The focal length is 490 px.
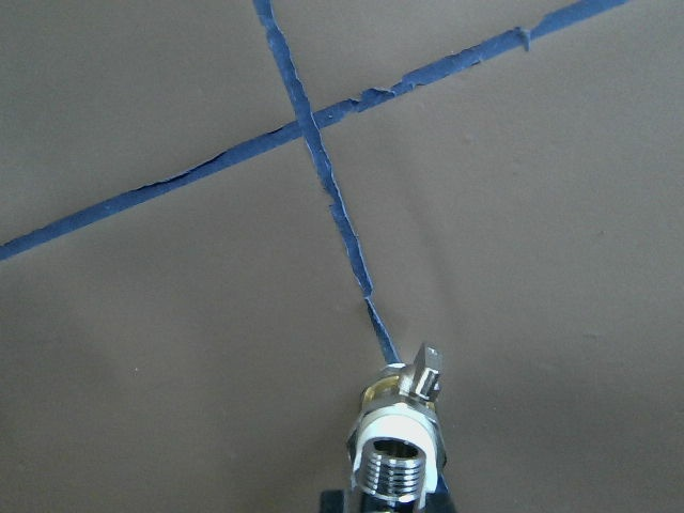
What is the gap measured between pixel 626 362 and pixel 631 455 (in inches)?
2.07

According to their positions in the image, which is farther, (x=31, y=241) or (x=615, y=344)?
(x=31, y=241)

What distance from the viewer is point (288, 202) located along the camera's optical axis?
29.0 cm

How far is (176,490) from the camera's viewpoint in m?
0.314

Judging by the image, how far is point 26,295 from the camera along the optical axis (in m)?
0.320

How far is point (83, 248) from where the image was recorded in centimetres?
31.1

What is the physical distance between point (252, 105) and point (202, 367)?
161mm

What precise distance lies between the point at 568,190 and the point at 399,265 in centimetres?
10.0

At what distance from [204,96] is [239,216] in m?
0.074

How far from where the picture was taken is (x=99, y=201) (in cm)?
30.7

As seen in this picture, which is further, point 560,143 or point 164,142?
point 164,142

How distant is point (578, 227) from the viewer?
0.268 metres

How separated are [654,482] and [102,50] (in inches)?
16.00

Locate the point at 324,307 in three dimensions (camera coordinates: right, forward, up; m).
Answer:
(-0.011, 0.291, -0.031)

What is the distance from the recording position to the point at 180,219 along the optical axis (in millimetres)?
301

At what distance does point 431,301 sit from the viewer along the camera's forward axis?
0.925ft

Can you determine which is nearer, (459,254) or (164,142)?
(459,254)

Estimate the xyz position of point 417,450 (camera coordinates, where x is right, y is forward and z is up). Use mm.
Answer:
(29, 193, -76)

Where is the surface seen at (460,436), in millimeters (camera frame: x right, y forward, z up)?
(67, 285, -105)

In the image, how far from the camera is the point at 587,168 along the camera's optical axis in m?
0.265

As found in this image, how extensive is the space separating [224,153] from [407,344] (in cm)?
15.6
